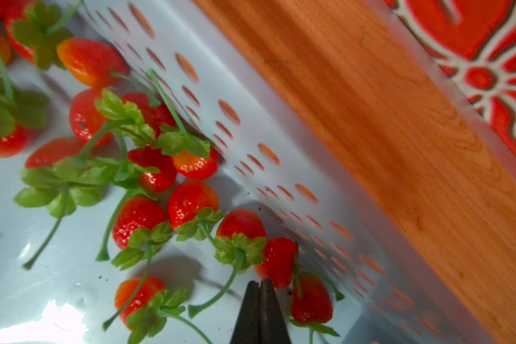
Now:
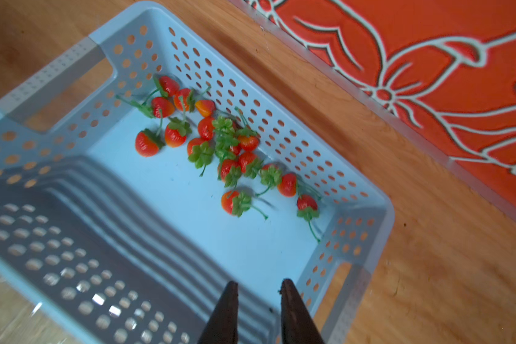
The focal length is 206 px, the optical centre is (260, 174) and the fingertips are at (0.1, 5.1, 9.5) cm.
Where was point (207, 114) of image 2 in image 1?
[91, 80]
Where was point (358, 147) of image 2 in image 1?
[421, 181]
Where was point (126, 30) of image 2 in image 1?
out of view
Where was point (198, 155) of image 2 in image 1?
[57, 190]
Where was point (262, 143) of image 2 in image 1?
[229, 165]
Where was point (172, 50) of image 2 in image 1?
out of view
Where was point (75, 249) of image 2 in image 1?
out of view
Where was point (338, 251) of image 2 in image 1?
out of view
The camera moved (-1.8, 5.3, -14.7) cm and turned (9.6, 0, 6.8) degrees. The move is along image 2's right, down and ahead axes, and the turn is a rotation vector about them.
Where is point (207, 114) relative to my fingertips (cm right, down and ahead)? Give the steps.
Same point in image 1: (91, 80)
Lens distortion: small
With the camera's turn undone = (91, 80) rotated by (-9.6, 0, -6.8) degrees = (92, 138)
Shift in x = 92 - 207 = -115 px
Pixels from centre = 92 - 260 = -168 px
Depth = (focal length · move right - pixels from centre · move ahead) / shift = (206 · (-1.8) - (-168) · (-14.7)) / (-115) = (-370.8 - 2469.6) / (-115) = -2840.4 / (-115) = 24.7 cm
Right of the camera ≈ -6.4 cm
Down from the camera ≈ -6.8 cm
Offset = (right, down, depth) - fingertips = (-6.4, -6.8, 24.7) - (0.1, 5.1, 9.5) = (-6.5, -11.9, 15.2) cm
Would the fingertips close on that exact spot? no
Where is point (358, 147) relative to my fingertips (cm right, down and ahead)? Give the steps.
Same point in image 1: (421, 181)
Lens distortion: small
With the camera's turn undone = (421, 181) rotated by (-9.6, 0, -6.8) degrees = (425, 196)
Shift in x = 425 - 358 = 67 px
Pixels from centre = 425 - 260 = 165 px
Depth = (focal length · move right - pixels from centre · move ahead) / shift = (206 · (-1.8) - 165 · (-14.7)) / 67 = (-370.8 - (-2425.5)) / 67 = 2054.7 / 67 = 30.7 cm
Right of the camera ≈ 14.6 cm
Down from the camera ≈ -3.7 cm
Offset = (right, down, depth) - fingertips = (14.6, -3.7, 30.7) - (0.1, 5.1, 9.5) = (14.5, -8.8, 21.2) cm
Would the fingertips close on that exact spot? no
